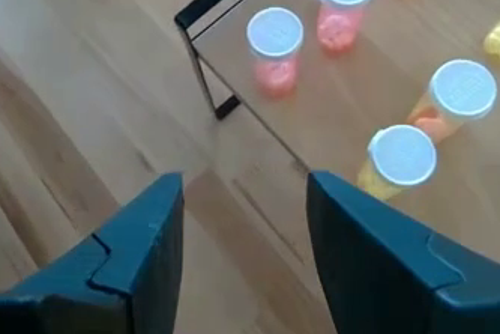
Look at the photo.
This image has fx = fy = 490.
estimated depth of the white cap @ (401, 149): 21 cm
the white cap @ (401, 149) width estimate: 3 cm
